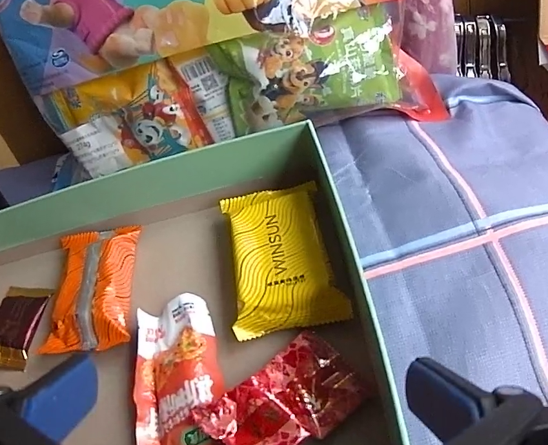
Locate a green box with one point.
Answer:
(354, 282)

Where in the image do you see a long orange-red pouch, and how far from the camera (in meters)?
(177, 387), 0.253 meters

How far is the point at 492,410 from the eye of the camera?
0.078m

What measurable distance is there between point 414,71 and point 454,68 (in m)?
0.107

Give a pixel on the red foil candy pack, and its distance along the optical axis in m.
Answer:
[284,413], 0.227 m

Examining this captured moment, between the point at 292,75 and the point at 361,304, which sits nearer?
the point at 361,304

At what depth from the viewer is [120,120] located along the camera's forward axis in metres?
0.369

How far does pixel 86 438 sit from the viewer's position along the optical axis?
255mm

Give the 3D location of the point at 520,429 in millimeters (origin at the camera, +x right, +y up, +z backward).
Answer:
(43, -35, -69)

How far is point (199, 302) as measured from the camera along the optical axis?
30.2cm

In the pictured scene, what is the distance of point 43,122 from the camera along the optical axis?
479mm

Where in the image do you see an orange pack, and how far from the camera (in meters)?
(93, 289), 0.305 meters

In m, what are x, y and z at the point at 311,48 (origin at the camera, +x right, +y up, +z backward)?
(0.029, 0.131, -0.343)

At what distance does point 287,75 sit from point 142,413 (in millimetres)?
255

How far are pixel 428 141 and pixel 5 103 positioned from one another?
1.418ft

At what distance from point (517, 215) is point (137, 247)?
27.9cm

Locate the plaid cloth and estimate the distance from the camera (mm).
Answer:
(523, 237), 286 mm

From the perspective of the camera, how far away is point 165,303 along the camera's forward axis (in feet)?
1.035

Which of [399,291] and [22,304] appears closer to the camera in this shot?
[399,291]

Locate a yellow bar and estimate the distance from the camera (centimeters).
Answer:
(281, 260), 29.4 centimeters

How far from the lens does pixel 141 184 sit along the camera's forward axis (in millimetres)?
350

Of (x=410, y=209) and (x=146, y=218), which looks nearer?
(x=410, y=209)

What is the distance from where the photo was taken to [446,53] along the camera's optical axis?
1.493 ft
